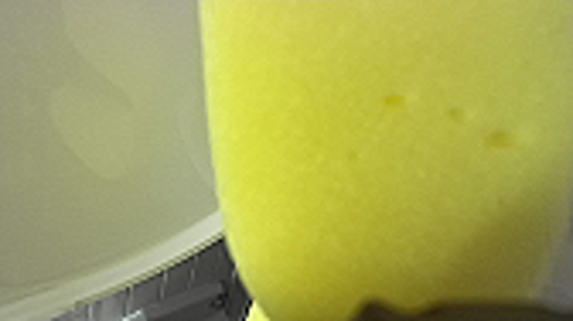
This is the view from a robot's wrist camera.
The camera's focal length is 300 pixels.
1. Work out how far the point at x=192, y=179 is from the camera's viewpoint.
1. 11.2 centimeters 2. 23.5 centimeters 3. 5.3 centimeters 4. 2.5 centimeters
2. 23.5 centimeters
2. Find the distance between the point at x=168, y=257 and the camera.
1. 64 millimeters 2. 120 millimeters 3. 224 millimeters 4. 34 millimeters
3. 224 millimeters
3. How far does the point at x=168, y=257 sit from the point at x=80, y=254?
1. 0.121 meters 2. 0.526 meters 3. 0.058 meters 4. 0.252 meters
3. 0.058 meters
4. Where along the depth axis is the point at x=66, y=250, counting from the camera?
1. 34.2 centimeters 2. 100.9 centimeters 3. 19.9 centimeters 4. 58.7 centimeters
3. 19.9 centimeters
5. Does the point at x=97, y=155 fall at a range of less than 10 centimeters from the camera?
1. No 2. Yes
1. No
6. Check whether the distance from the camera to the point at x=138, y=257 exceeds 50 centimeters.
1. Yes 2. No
2. No
